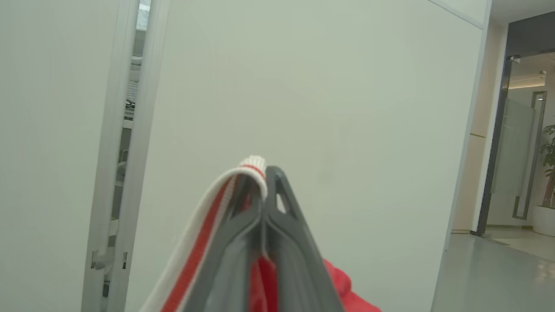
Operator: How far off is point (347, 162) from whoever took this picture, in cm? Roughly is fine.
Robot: Approximately 78 cm.
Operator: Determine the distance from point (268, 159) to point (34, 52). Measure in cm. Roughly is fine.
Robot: Approximately 49 cm.
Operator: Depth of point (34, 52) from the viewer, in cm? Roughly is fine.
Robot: Approximately 47 cm.
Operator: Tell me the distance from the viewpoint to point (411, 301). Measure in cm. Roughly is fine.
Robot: Approximately 95 cm.
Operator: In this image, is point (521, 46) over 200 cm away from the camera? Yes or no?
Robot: Yes.
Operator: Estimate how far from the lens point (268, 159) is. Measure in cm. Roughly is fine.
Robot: Approximately 68 cm.
